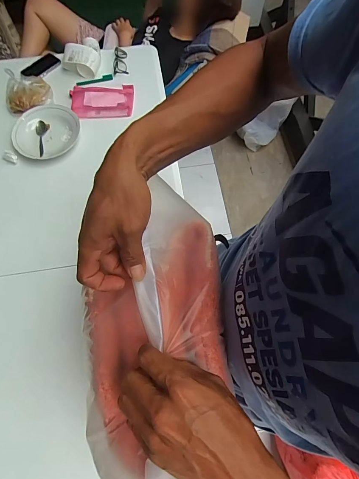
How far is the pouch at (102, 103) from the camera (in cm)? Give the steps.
Opposite edges: (71, 102), (134, 101)
Real size across the line of sight ≈ 22.5 cm
Size in the image = √((134 - 71)² + (102 - 101)²) = 63 px
Focal length ≈ 280 px
Distance from the camera = focal length · real size / size in the image = 280 · 22.5 / 63 = 100.0 cm
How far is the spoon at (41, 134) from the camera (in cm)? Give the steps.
Opposite edges: (47, 123), (40, 157)
Real size across the line of sight ≈ 11.9 cm
Size in the image = √((47 - 40)² + (157 - 123)²) = 35 px
Distance from the camera = focal length · real size / size in the image = 280 · 11.9 / 35 = 95.2 cm
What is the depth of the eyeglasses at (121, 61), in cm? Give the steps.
Opposite edges: (119, 47), (120, 74)
Real size across the line of sight ≈ 10.5 cm
Size in the image = √((120 - 119)² + (74 - 47)²) = 27 px
Distance from the camera = focal length · real size / size in the image = 280 · 10.5 / 27 = 108.9 cm
